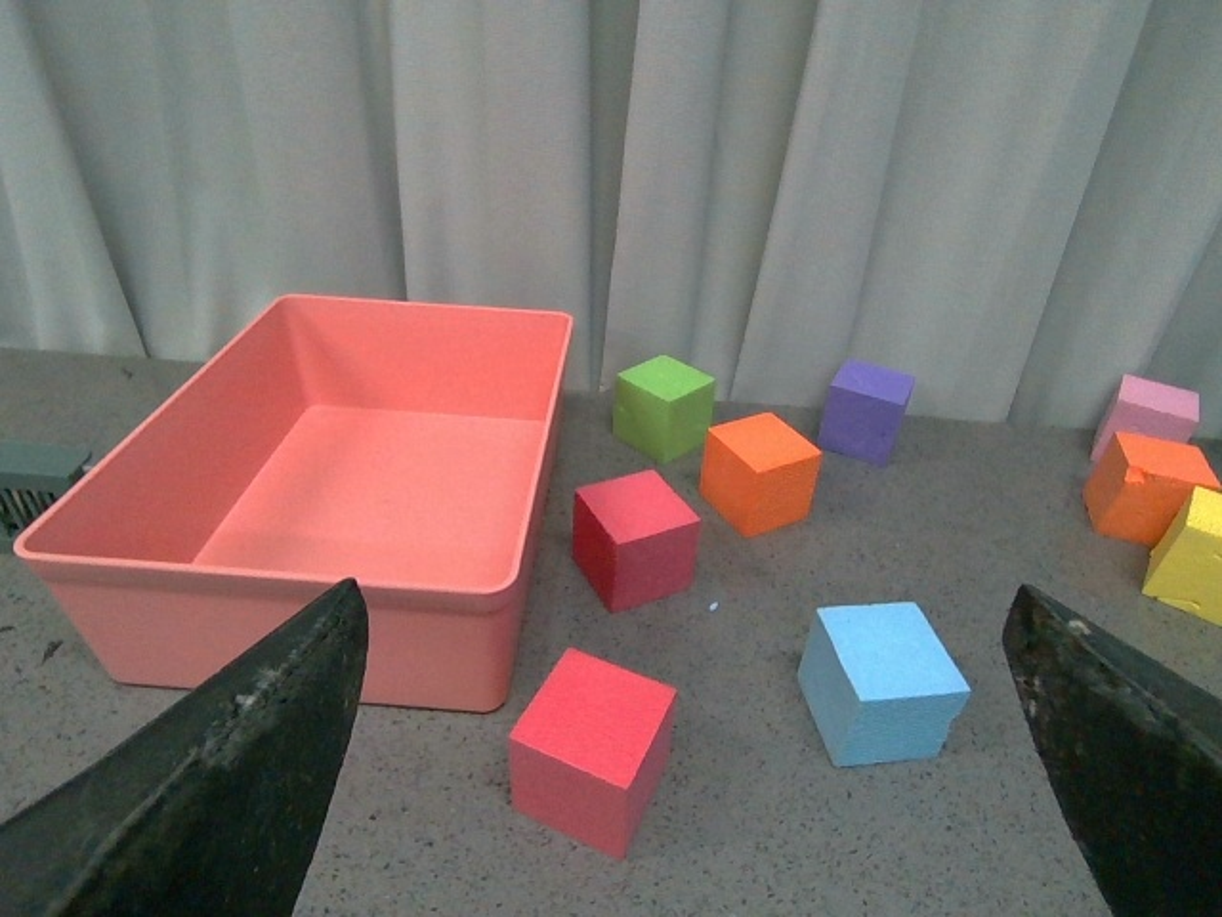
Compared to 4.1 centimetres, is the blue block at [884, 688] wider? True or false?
True.
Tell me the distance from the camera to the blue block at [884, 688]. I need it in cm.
37.7
